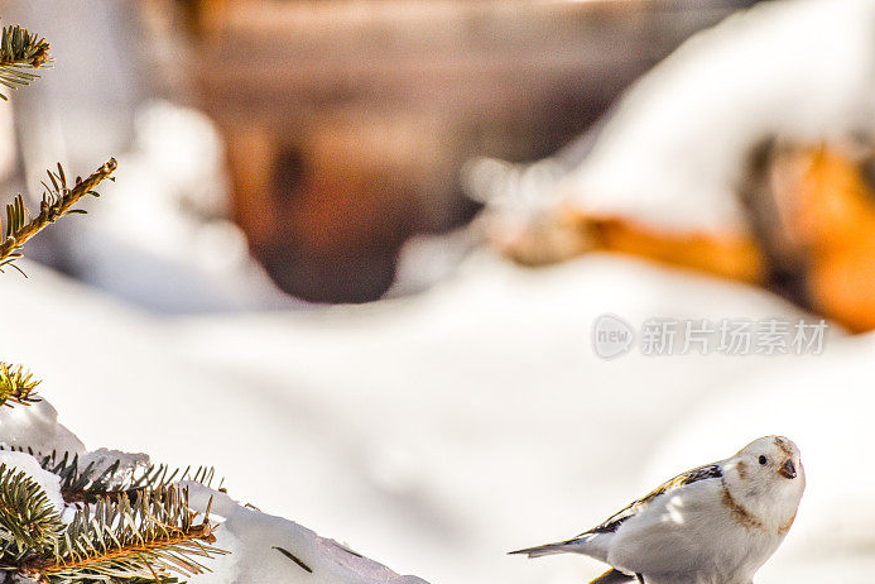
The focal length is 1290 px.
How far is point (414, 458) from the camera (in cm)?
80.9
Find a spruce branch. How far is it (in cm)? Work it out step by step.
Pixel: (113, 477)
Edges: (11, 449), (211, 479)
Size in the image = sqrt((211 - 11)^2 + (479 - 449)^2) = 202 px
Real size: about 10.1 cm
Distance from the camera = focal length * real size / size in the image = 1290 * 10.1 / 202 = 64.5 cm
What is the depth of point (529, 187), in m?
0.951
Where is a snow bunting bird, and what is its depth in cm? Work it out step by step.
Pixel: (700, 529)
Edges: (513, 554), (803, 486)
Size in the image = sqrt((803 - 513)^2 + (554 - 486)^2) = 298 px
Real size: about 15.6 cm
Distance from the camera = focal length * real size / size in the image = 1290 * 15.6 / 298 = 67.5 cm
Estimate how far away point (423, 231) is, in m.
0.963
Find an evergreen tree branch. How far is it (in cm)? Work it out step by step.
Pixel: (134, 537)
Edges: (23, 570), (210, 525)
Size in the image = sqrt((210 - 23)^2 + (570 - 525)^2) = 192 px
Real size: about 8.1 cm
Distance from the camera = focal length * real size / size in the image = 1290 * 8.1 / 192 = 54.4 cm
